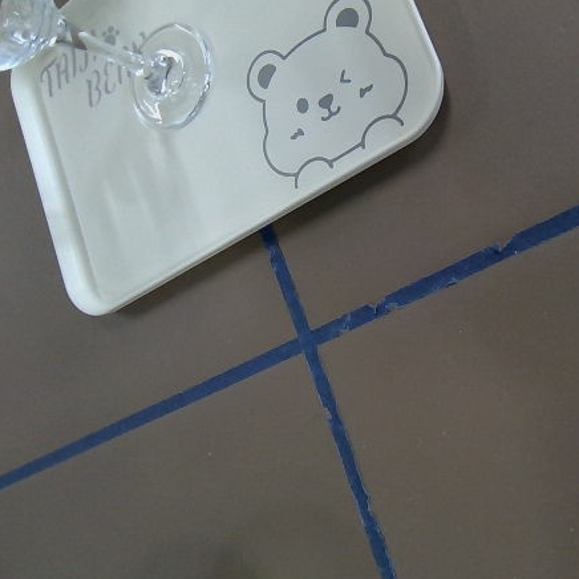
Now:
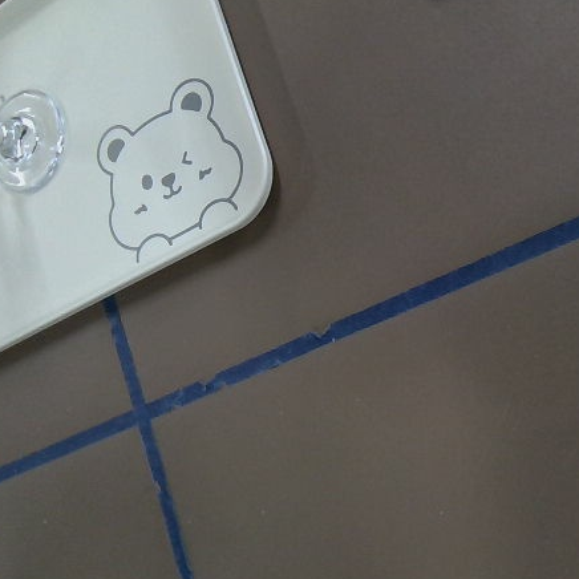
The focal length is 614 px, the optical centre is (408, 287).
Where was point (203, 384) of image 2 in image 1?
[373, 307]
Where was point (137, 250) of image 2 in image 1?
[295, 176]
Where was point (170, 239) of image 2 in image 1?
[331, 162]
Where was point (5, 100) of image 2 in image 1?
[146, 36]
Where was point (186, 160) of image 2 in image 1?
[344, 78]
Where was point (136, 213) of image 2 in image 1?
[292, 138]
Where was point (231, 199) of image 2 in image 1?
[397, 115]
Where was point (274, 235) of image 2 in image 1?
[444, 149]
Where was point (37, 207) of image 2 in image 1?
[186, 142]
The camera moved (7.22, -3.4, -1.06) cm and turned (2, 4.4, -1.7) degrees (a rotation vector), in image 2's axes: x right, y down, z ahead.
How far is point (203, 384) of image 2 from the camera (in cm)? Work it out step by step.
Same point in image 1: (373, 307)
Lens distortion: small
With the camera's turn undone = (373, 307) rotated by (-2, -4.4, 1.7) degrees = (324, 327)
Disparity in x = 324 - 203 = 121 px
Pixels from centre = 324 - 408 = -84 px
Depth = (focal length × move right - pixels from centre × move ahead) / disparity = (614 × 7.22 - (-84) × (-1.06)) / 121 = (4433.08 - 89.04) / 121 = 4344.04 / 121 = 35.9 cm
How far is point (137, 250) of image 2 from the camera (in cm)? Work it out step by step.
Same point in image 1: (295, 176)
Lens distortion: small
With the camera's turn undone = (295, 176) rotated by (-2, -4.4, 1.7) degrees = (249, 192)
Disparity in x = 249 - 137 = 112 px
Pixels from centre = 249 - 408 = -159 px
Depth = (focal length × move right - pixels from centre × move ahead) / disparity = (614 × 7.22 - (-159) × (-1.06)) / 112 = (4433.08 - 168.54) / 112 = 4264.54 / 112 = 38.1 cm
